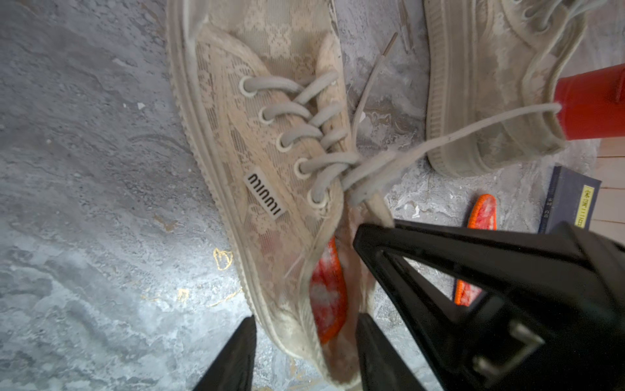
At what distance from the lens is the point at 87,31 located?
0.112 metres

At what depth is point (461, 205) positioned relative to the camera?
0.888ft

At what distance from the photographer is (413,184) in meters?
0.230

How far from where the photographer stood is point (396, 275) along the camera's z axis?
0.331 feet

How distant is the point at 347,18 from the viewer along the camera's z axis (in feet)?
0.567

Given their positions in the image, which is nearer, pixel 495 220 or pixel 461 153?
pixel 461 153

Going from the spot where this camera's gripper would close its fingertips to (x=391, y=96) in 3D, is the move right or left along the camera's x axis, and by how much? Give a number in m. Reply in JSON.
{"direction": "right", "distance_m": 0.078}

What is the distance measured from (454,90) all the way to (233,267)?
0.235 metres

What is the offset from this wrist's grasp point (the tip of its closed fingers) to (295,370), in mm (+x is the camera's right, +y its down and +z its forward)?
(-10, 93, 101)

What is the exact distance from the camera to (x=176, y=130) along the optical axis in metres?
0.134

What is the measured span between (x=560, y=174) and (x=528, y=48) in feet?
1.104

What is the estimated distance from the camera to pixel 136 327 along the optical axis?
0.139 meters

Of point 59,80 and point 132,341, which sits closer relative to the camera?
point 59,80

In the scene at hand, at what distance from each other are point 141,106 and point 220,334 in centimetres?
15.2

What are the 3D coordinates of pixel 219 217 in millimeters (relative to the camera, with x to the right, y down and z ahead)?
(-61, 11, 152)

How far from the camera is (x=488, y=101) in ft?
0.584

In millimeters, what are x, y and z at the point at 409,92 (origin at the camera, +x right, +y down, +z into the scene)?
(99, -97, 210)

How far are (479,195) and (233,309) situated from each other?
317mm

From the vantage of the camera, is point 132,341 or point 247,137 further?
point 132,341

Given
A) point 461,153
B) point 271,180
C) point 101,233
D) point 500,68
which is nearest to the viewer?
point 271,180

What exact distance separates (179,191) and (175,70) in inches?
2.58

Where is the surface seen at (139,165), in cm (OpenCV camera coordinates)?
(-9.9, -1.9, 12.9)

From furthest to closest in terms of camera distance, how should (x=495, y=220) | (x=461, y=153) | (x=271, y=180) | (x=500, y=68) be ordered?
(x=495, y=220) > (x=461, y=153) > (x=500, y=68) > (x=271, y=180)

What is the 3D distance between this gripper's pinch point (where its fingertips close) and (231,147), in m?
0.088

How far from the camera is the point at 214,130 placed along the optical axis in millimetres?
117

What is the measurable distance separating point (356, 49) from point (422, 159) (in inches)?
4.78

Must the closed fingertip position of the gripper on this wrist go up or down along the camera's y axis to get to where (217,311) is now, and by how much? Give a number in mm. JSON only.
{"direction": "down", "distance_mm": 25}
